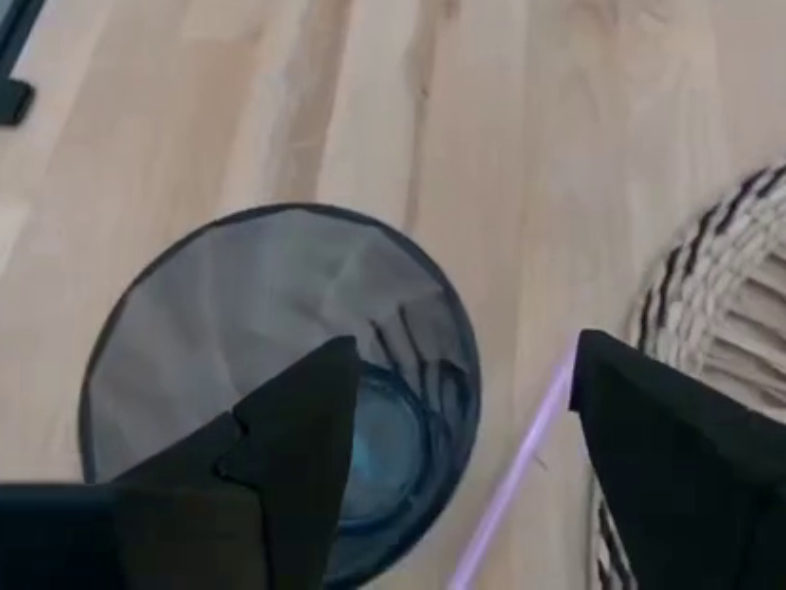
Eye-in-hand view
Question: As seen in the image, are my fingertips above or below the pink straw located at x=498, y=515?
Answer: above

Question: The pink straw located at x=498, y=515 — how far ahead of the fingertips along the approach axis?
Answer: 0.080 m

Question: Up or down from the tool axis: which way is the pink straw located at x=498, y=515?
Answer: down

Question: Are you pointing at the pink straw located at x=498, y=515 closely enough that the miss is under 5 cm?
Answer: no

